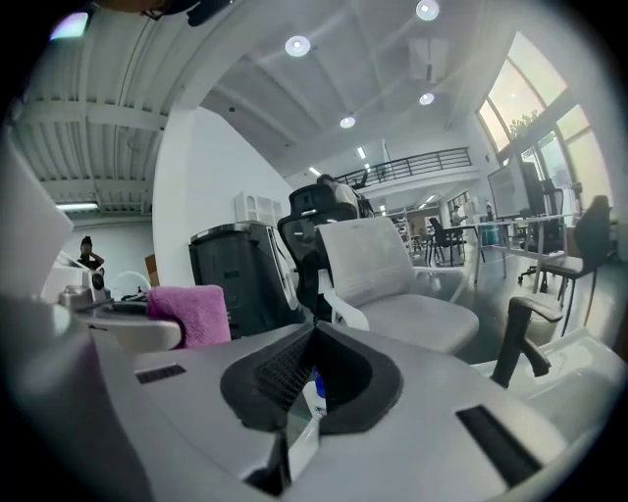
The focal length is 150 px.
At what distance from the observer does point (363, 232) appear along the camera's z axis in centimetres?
77.2

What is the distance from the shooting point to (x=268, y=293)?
1009 millimetres

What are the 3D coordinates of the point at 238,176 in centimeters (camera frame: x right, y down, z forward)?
(-140.6, -134.2, 240.0)

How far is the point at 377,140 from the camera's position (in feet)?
15.752

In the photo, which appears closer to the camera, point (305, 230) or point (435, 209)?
point (305, 230)

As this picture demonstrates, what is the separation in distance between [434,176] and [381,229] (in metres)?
5.613

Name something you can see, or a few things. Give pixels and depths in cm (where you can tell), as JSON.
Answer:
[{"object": "cloth", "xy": [188, 317], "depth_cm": 9.1}, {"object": "dispenser", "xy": [312, 391]}]

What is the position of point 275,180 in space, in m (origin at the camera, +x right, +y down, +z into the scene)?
(-0.968, -1.666, 3.337)

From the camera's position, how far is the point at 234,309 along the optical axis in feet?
2.904

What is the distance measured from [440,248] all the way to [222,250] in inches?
149.36

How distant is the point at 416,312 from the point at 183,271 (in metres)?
1.433

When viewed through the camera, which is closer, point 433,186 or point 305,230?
point 305,230

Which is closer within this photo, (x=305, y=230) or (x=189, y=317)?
(x=189, y=317)

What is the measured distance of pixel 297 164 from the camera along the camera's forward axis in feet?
19.555

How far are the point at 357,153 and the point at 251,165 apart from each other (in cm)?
486.7

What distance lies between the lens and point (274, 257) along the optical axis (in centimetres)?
115.3

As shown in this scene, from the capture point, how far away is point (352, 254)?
0.711 meters

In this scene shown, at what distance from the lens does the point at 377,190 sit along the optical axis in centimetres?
516.2
